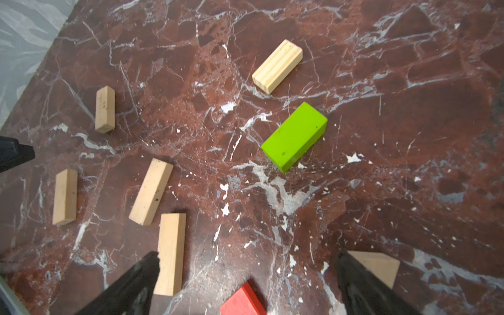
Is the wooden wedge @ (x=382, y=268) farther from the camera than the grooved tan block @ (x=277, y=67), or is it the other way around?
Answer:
the grooved tan block
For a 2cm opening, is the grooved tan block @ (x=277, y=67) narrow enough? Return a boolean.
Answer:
false
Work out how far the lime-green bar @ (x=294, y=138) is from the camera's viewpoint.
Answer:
17cm
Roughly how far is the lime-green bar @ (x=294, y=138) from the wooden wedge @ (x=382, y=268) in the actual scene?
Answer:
12cm
